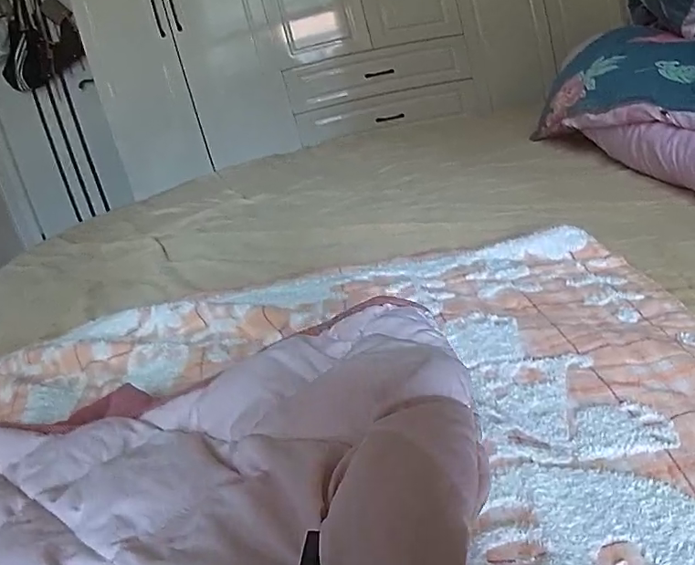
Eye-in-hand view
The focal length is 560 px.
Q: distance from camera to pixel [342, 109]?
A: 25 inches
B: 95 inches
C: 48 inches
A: B
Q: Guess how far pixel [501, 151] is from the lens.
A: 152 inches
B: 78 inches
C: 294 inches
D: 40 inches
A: D
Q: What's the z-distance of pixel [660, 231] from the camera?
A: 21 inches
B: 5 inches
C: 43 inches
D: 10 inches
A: A
